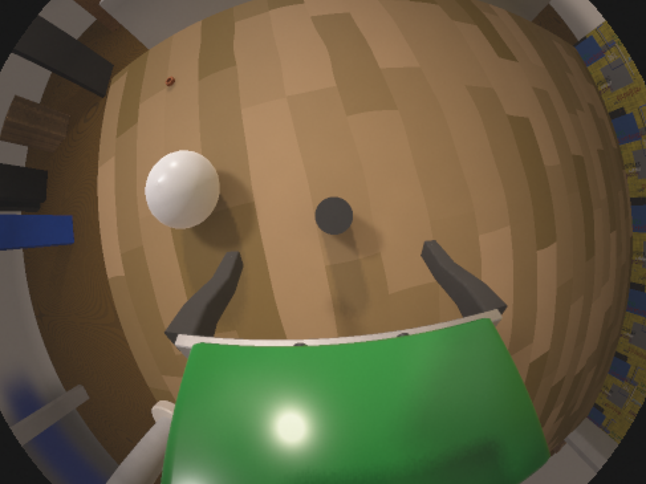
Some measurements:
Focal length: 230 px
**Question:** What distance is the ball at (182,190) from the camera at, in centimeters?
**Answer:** Around 14.6 centimeters.

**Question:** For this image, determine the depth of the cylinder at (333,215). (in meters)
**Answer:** It's roughly 0.163 meters from the lens.

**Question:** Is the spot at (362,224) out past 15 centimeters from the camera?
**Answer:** Yes.

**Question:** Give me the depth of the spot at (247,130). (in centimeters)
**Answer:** I'd say 20.5 centimeters.

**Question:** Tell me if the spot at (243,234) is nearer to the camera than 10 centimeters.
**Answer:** No.

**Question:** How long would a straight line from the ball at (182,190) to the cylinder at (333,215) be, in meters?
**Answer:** About 0.118 meters apart.

